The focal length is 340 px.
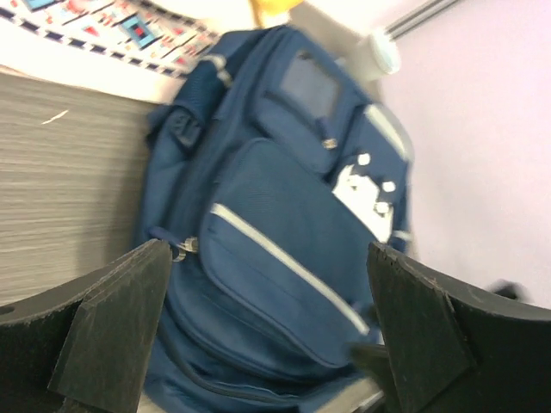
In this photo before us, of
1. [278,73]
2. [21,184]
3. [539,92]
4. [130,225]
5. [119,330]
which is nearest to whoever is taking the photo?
[119,330]

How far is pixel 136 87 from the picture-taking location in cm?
34.2

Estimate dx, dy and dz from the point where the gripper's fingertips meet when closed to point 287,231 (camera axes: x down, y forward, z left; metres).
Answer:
(0.002, 0.157, -0.014)

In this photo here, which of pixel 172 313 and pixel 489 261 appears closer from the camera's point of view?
pixel 172 313

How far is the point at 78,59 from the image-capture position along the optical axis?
30.7 cm

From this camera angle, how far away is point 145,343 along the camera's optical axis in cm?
11.9

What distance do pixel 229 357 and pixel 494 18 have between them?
79.5 centimetres

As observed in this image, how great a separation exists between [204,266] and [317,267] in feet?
0.403

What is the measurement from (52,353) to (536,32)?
84.6cm

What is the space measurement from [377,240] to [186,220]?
0.790 feet

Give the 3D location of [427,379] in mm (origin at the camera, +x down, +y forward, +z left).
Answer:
(47, 93, -42)

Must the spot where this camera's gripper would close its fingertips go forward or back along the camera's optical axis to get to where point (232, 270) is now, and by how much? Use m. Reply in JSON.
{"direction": "forward", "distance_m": 0.108}

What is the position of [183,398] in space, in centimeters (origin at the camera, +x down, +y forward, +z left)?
(14.3, 25.1, 6.9)

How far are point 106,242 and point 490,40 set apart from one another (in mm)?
785

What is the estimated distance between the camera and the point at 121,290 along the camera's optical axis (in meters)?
0.101

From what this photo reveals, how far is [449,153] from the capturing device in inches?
28.37

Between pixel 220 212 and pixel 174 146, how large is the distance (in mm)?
90

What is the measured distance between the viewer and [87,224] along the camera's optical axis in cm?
28.4

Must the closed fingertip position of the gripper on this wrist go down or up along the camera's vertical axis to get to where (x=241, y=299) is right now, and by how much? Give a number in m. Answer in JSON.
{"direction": "down", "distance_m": 0.051}

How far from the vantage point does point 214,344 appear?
10.91 inches

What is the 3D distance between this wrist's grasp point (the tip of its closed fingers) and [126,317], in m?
0.064

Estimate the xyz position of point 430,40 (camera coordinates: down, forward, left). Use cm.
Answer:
(-38.0, 75.4, -34.8)

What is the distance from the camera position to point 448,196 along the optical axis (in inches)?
28.39

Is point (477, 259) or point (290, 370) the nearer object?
point (290, 370)

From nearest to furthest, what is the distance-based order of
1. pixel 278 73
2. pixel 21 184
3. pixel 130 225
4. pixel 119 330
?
pixel 119 330 → pixel 21 184 → pixel 130 225 → pixel 278 73

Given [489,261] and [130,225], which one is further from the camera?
[489,261]

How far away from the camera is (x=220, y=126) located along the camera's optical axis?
0.315m
